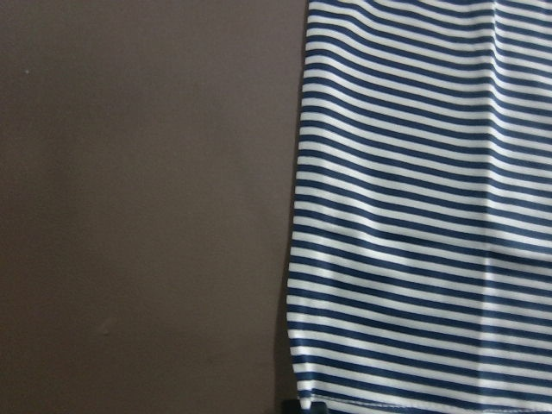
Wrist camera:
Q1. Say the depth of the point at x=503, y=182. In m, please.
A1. 0.19 m, roughly.

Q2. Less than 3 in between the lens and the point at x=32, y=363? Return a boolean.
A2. false

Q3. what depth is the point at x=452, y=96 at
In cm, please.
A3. Close to 19 cm.

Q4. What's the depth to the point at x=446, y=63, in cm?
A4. I'd estimate 19 cm.

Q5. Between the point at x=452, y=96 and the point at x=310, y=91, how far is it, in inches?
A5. I get 3 in.

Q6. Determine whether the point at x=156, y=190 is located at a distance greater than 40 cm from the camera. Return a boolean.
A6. false

